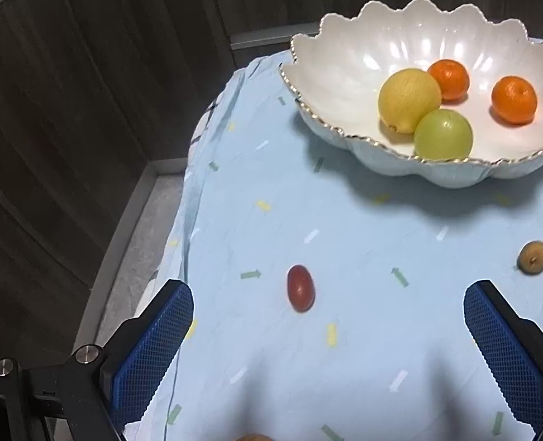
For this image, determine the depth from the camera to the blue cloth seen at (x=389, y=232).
237 mm
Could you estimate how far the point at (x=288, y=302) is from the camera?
224 mm
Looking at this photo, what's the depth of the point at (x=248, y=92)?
381 mm
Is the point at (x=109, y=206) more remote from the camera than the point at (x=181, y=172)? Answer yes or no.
no
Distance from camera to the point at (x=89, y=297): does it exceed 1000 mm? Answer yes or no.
no
